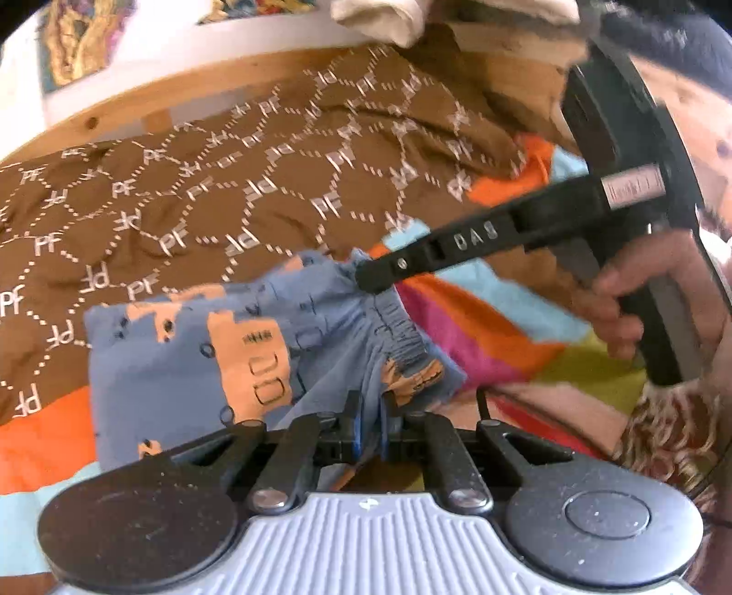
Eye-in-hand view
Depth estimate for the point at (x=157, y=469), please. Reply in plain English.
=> 62 millimetres, roughly.
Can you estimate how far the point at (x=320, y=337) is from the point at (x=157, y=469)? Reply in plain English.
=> Around 135 millimetres, point to point.
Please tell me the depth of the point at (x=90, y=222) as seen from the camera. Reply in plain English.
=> 258 millimetres from the camera.
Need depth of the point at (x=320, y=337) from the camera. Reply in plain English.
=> 193 millimetres, roughly.
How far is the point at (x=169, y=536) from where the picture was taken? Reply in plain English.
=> Estimated at 42 millimetres.
